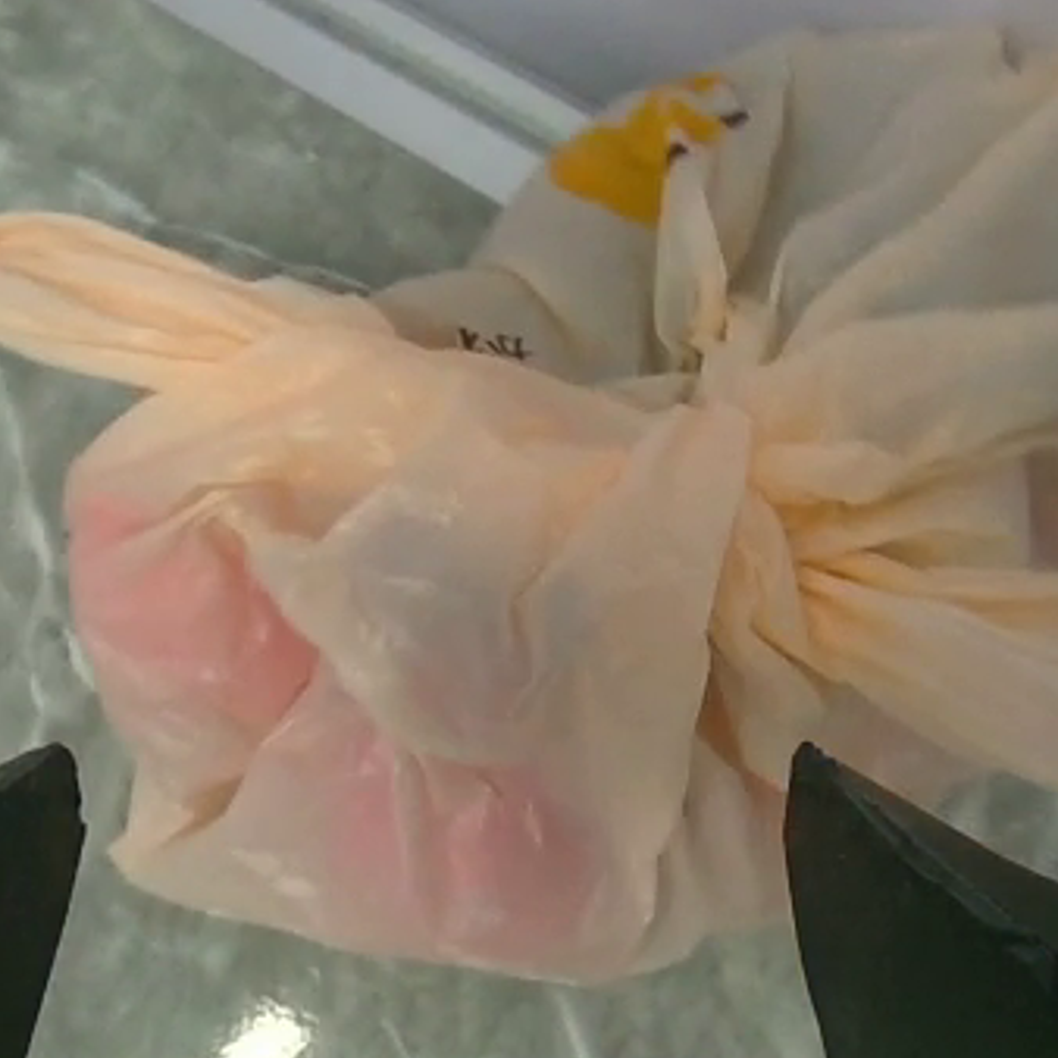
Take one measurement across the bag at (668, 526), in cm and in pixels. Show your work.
Physical size ≈ 19.6 cm
Opposite edges: (625, 103), (711, 932)
Apparent size = √((711 - 625)² + (932 - 103)²) = 833 px
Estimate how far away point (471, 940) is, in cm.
26.2
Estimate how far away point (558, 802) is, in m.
0.247
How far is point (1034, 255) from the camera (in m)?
0.246
